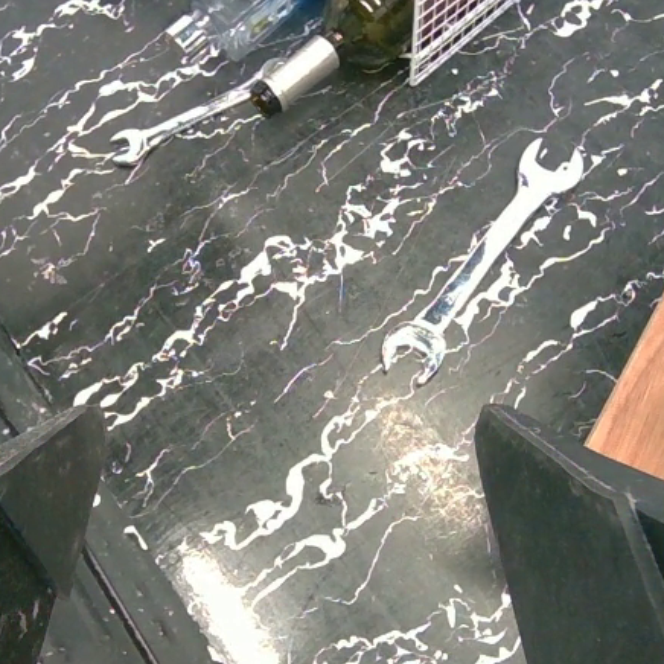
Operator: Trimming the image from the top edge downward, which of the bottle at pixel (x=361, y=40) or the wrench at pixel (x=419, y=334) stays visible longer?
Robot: the wrench
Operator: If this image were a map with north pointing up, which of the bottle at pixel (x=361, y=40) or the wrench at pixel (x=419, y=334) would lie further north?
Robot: the bottle
